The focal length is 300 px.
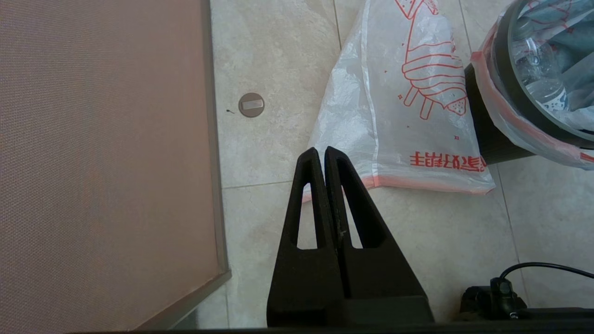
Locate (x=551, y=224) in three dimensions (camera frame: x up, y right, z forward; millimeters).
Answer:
(-117, 547, 635)

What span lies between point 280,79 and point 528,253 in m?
0.660

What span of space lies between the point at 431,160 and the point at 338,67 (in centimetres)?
25.4

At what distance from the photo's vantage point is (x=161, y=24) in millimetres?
461

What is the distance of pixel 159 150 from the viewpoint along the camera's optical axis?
1.322 feet

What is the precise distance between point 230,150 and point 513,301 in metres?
0.564

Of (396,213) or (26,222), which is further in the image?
(396,213)

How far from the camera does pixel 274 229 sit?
640 mm

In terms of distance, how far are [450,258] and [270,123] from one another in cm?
48.4

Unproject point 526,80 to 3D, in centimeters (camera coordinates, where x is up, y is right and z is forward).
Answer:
(14.7, 37.8, 48.8)

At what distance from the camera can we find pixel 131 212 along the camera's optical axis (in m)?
0.335

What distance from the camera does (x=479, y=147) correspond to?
1.744 feet

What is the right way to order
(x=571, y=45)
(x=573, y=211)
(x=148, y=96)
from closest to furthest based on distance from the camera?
(x=148, y=96) < (x=571, y=45) < (x=573, y=211)

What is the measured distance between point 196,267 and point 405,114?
45.0cm

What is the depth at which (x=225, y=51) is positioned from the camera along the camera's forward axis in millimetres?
728

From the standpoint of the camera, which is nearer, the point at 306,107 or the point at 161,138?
the point at 161,138

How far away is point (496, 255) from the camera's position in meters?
0.627

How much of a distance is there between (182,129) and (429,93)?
41.3cm

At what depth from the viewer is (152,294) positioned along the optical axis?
0.361m

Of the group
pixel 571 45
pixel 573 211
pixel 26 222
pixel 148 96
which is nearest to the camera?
pixel 26 222

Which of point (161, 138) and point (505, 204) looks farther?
point (505, 204)

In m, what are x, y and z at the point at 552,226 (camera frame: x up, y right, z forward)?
(-0.119, 0.547, 0.635)

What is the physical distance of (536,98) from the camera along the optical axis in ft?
1.666
